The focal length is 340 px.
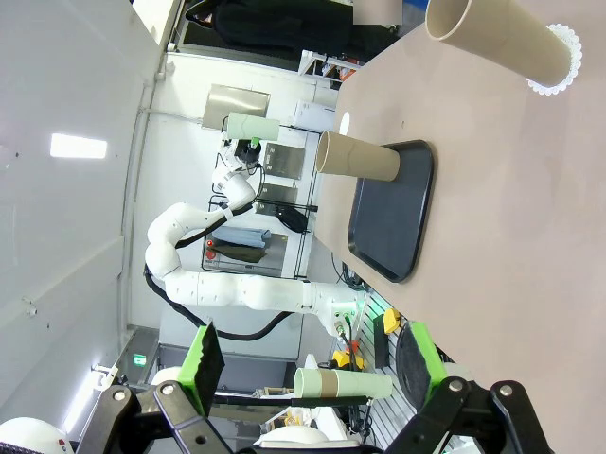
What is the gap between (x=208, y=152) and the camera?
418.8 centimetres

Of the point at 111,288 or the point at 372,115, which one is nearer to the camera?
the point at 372,115

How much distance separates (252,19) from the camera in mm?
2030

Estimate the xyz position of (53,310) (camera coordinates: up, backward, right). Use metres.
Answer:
(-0.646, -2.338, -2.183)

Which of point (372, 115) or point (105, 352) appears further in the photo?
point (105, 352)

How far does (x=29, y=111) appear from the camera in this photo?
171.9 cm

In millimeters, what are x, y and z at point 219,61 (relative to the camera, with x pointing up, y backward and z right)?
(2310, -4043, -1167)

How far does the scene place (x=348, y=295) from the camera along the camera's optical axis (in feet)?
3.637

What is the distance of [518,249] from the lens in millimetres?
345

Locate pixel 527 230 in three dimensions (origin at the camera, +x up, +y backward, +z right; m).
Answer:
(0.006, -0.333, 0.249)

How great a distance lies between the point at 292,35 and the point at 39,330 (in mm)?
3018

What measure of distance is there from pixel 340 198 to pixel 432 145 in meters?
0.494

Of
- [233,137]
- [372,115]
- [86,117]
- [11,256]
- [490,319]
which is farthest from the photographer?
[86,117]

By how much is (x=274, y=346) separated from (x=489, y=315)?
463.3 cm

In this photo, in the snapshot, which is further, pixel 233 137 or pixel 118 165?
pixel 118 165

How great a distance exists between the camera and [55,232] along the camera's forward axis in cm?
236.0

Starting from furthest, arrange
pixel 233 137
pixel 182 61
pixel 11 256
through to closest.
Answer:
1. pixel 182 61
2. pixel 11 256
3. pixel 233 137

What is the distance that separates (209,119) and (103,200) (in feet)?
5.565

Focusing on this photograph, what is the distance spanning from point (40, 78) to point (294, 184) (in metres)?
3.258

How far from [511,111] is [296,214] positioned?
404.3 centimetres

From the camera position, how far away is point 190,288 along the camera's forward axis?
3.316 ft

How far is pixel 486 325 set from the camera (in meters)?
0.378

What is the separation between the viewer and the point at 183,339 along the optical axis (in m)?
4.395
